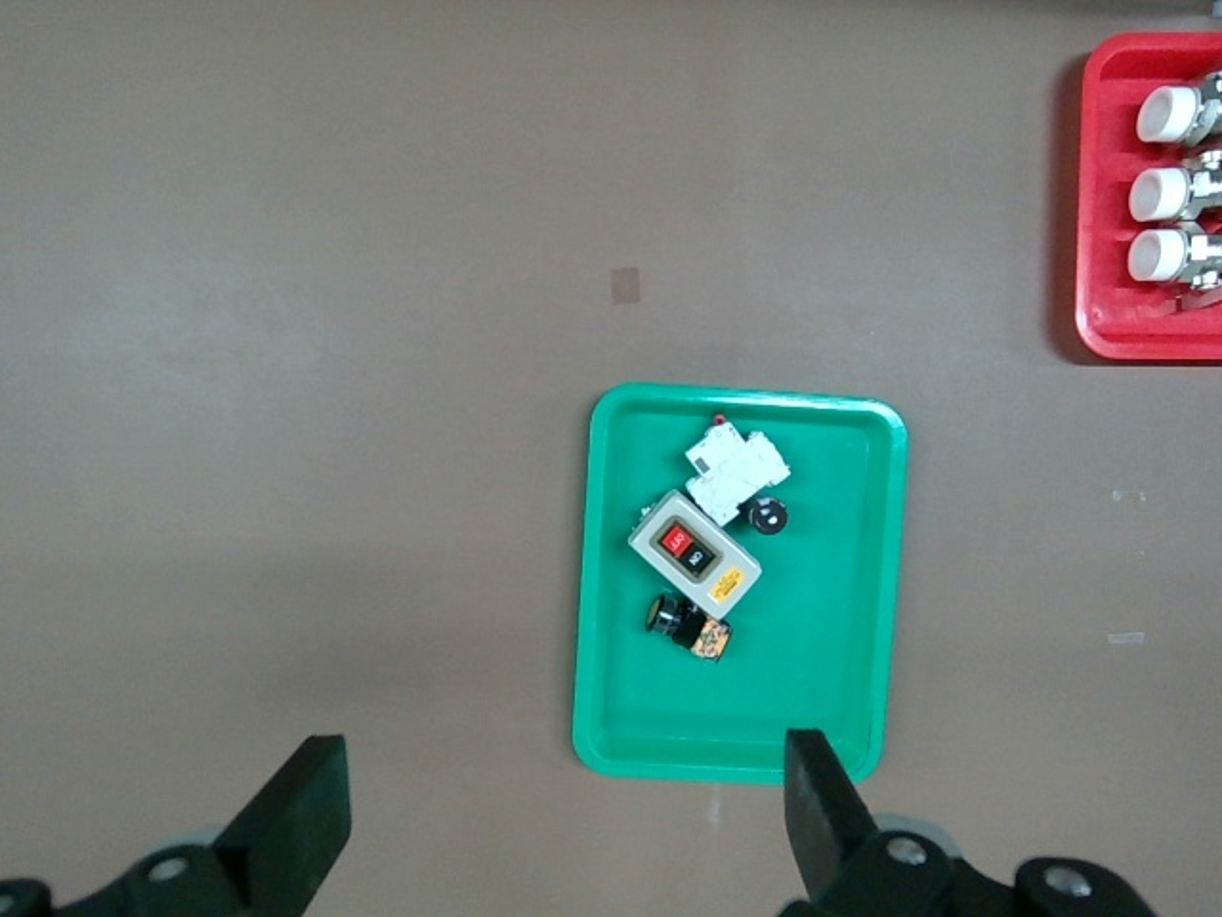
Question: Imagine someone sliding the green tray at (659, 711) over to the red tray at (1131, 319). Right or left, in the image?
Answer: Right

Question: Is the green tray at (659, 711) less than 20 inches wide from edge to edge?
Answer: Yes

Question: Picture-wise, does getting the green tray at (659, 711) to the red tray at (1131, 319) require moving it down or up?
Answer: Up

